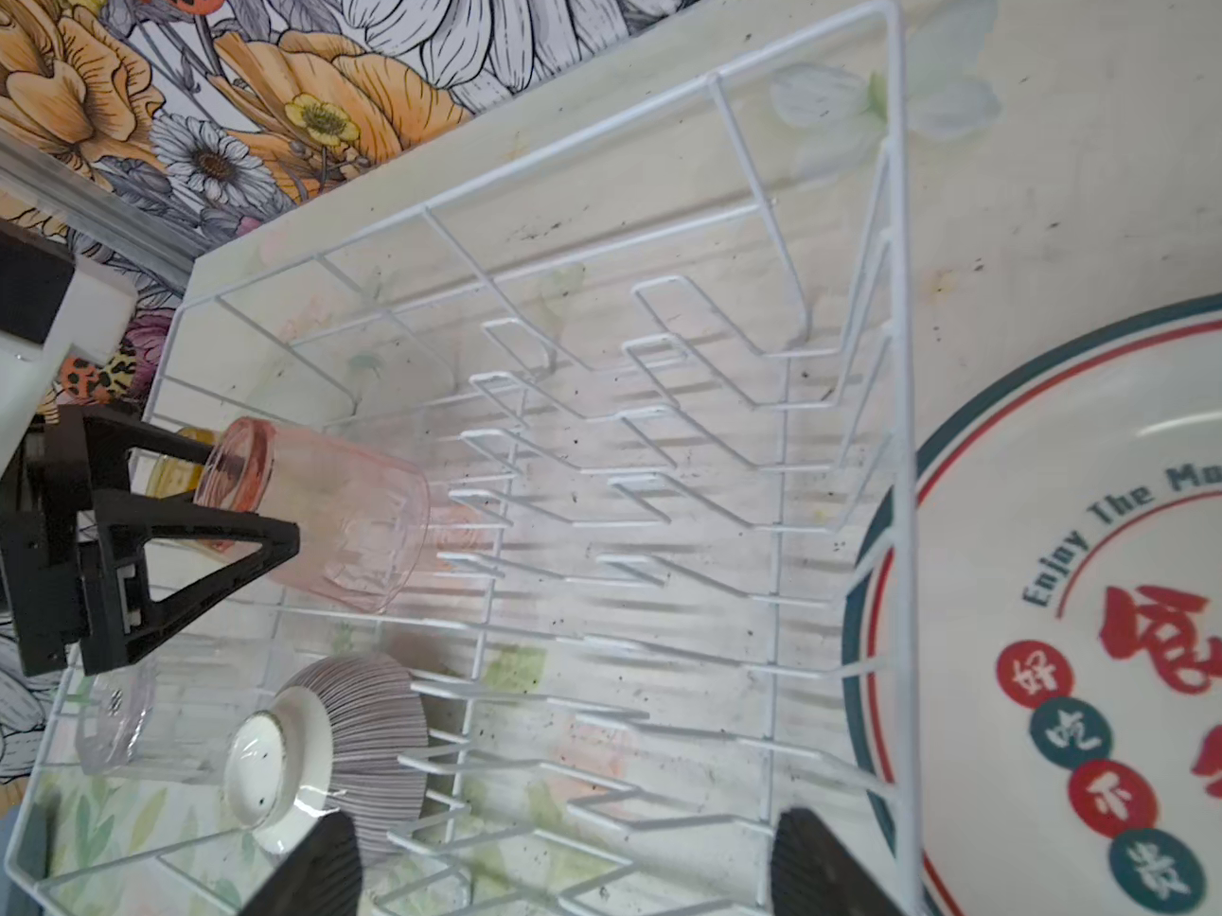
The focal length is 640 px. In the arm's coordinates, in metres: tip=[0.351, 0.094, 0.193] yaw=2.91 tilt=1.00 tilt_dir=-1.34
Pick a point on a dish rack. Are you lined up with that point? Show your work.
Dish rack: pixel (617, 333)
Going straight down, the gripper lands at: (843, 793)
Offset right in the image ≈ -0.084 m
Offset up in the image ≈ 0.218 m
Image right, in the arm's axes = (cos(yaw), sin(yaw)) = (cos(2.91), sin(2.91)) = (-0.973, 0.230)
Image up, in the arm's axes = (-sin(yaw), cos(yaw)) = (-0.230, -0.973)
Move = offset right * image right + offset up * image up = -0.084 * (-0.973, 0.230) + 0.218 * (-0.230, -0.973) = (0.032, -0.231) m
New position = tip + move = (0.351, 0.094) + (0.032, -0.231) = (0.383, -0.137) m
Distance to move = sqrt(0.032^2 + (-0.231)^2) = 0.233 m
Lined up (within 0.02 m)? 0.233 >= 0.02, so no
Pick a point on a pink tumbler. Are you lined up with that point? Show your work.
Pink tumbler: pixel (352, 494)
Going straight down, the gripper lands at: (843, 793)
Offset right in the image ≈ -0.190 m
Offset up in the image ≈ 0.125 m
Image right, in the arm's axes = (cos(yaw), sin(yaw)) = (cos(2.91), sin(2.91)) = (-0.973, 0.230)
Image up, in the arm's axes = (-sin(yaw), cos(yaw)) = (-0.230, -0.973)
Move = offset right * image right + offset up * image up = -0.190 * (-0.973, 0.230) + 0.125 * (-0.230, -0.973) = (0.156, -0.165) m
New position = tip + move = (0.351, 0.094) + (0.156, -0.165) = (0.507, -0.071) m
Distance to move = sqrt(0.156^2 + (-0.165)^2) = 0.227 m
Lined up (within 0.02 m)? 0.227 >= 0.02, so no
